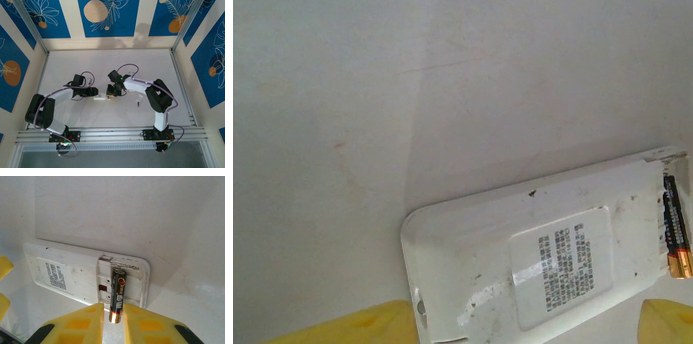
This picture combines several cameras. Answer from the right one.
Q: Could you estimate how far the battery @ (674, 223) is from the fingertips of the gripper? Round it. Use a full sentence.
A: The straight-line distance between the gripper tips and the battery @ (674, 223) is 9 centimeters.
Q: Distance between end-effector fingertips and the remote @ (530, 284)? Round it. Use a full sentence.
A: The gap from the gripper tips to the remote @ (530, 284) is around 3 centimeters.
